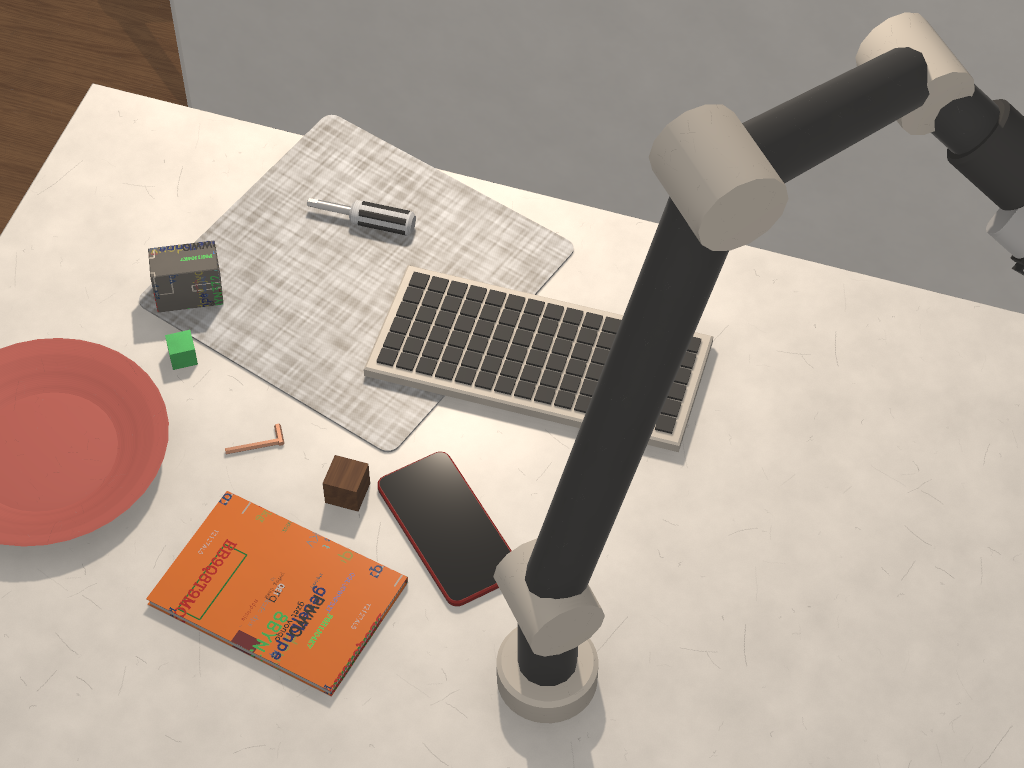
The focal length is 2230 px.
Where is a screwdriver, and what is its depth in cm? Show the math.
Location: (372, 215)
Endpoints: (307, 201), (414, 224)
Size in pixels = √((414 - 307)² + (224 - 201)²) = 109 px
True size ≈ 11.0 cm
Depth = focal length · true size / size in pixels = 2230 · 11.0 / 109 = 225.0 cm
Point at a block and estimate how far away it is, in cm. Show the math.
Location: (346, 483)
Endpoints: (339, 506), (352, 459)
Size in pixels = √((352 - 339)² + (506 - 459)²) = 49 px
True size ≈ 4.4 cm
Depth = focal length · true size / size in pixels = 2230 · 4.4 / 49 = 200.2 cm
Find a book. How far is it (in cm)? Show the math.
Location: (278, 592)
Endpoints: (186, 545), (370, 637)
Size in pixels = √((370 - 186)² + (637 - 545)²) = 206 px
True size ≈ 18.8 cm
Depth = focal length · true size / size in pixels = 2230 · 18.8 / 206 = 203.5 cm
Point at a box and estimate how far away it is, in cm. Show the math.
Location: (185, 276)
Endpoints: (151, 280), (219, 272)
Size in pixels = √((219 - 151)² + (280 - 272)²) = 68 px
True size ≈ 6.3 cm
Depth = focal length · true size / size in pixels = 2230 · 6.3 / 68 = 206.6 cm
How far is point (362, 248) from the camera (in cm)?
216.5
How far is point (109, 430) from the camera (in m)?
2.037
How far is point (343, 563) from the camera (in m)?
1.945
